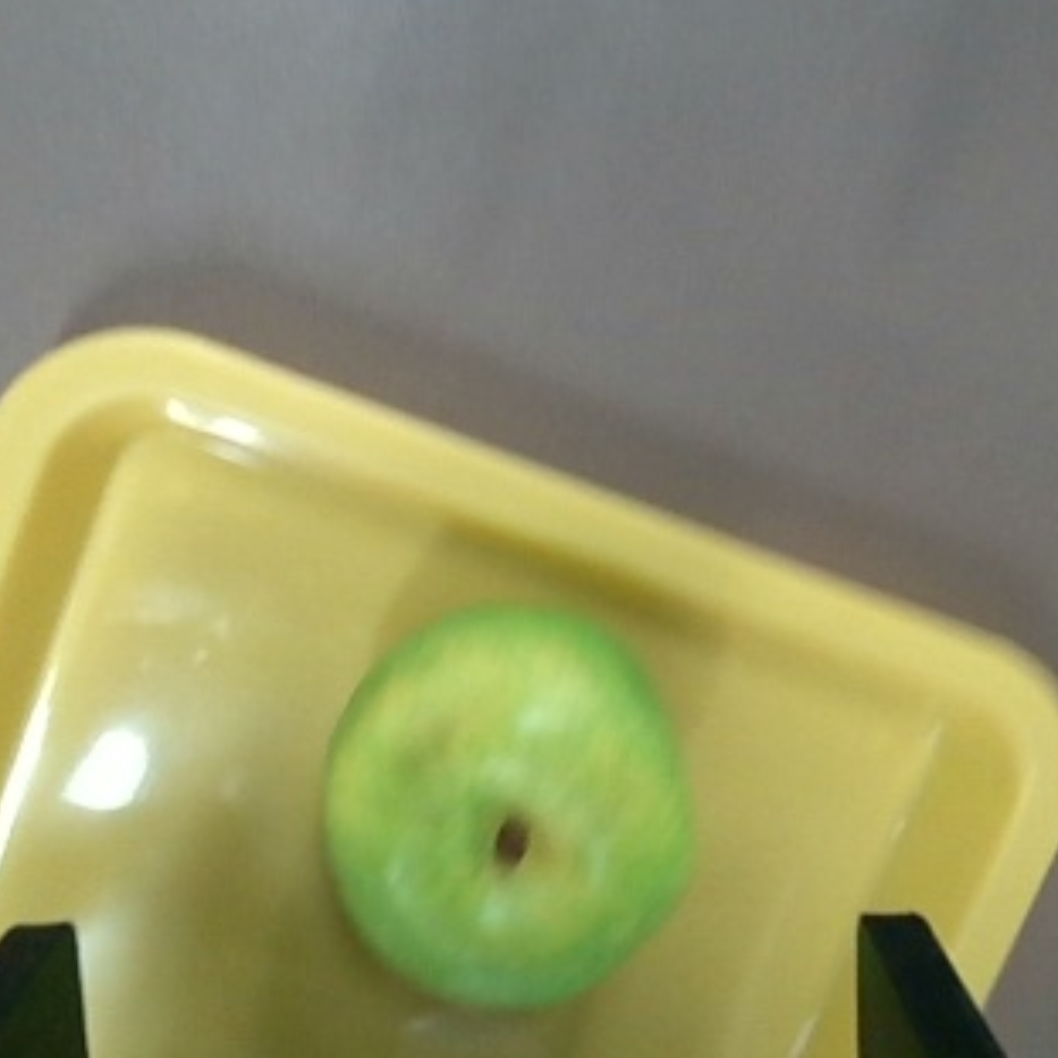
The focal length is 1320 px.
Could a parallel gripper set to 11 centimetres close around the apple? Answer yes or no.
yes
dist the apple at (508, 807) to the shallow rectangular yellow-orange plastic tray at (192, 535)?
I get 10.2 centimetres.
